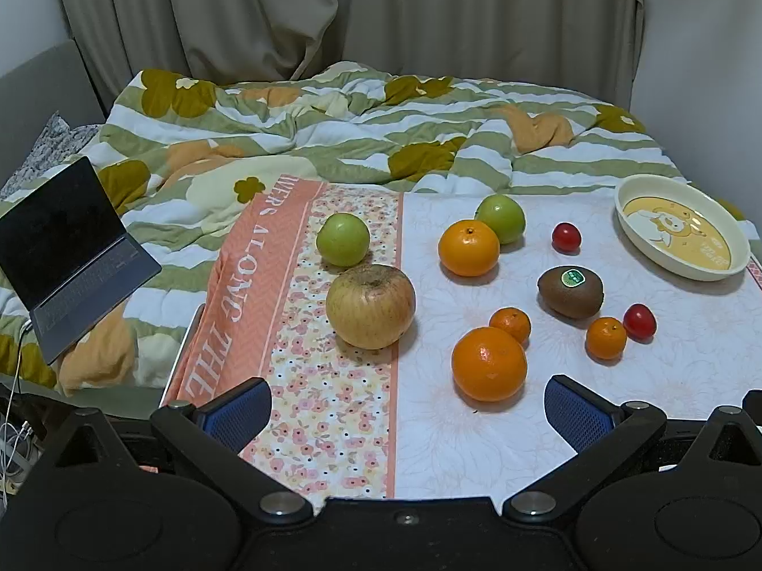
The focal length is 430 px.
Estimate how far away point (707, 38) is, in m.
0.86
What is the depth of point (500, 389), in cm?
30.2
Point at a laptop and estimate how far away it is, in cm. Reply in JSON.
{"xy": [60, 245], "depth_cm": 66.7}
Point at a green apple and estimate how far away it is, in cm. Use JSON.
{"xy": [343, 240], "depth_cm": 40.5}
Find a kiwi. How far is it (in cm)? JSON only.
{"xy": [571, 289], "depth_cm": 36.2}
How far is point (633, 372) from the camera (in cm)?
34.1
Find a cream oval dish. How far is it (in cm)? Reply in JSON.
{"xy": [672, 222], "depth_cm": 49.0}
